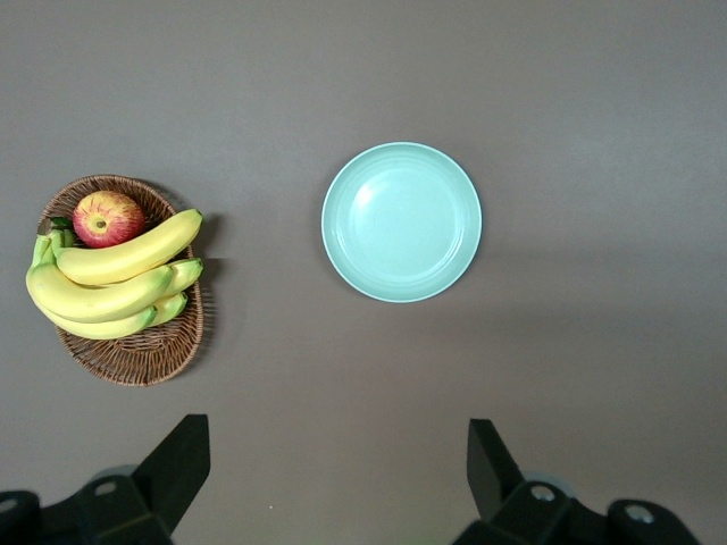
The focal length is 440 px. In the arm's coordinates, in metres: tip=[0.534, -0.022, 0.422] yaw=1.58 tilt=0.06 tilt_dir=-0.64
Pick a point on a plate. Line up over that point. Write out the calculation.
Plate: at (402, 212)
Spot straight below the gripper: (370, 282)
Gap right in the image ≈ 0.042 m
Gap up in the image ≈ 0.089 m
Image right, in the arm's axes = (cos(yaw), sin(yaw)) = (cos(1.58), sin(1.58)) = (-0.009, 1.000)
Image up, in the arm's axes = (-sin(yaw), cos(yaw)) = (-1.000, -0.009)
Move = gap right × image right + gap up × image up = 0.042 × (-0.009, 1.000) + 0.089 × (-1.000, -0.009) = (-0.089, 0.041) m
Goal = tip + move = (0.534, -0.022) + (-0.089, 0.041) = (0.445, 0.019) m
Length of the move = √((-0.089)² + 0.041²) = 0.098 m
Lined up before moving (within 0.02 m)? 0.098 ≥ 0.02, so no
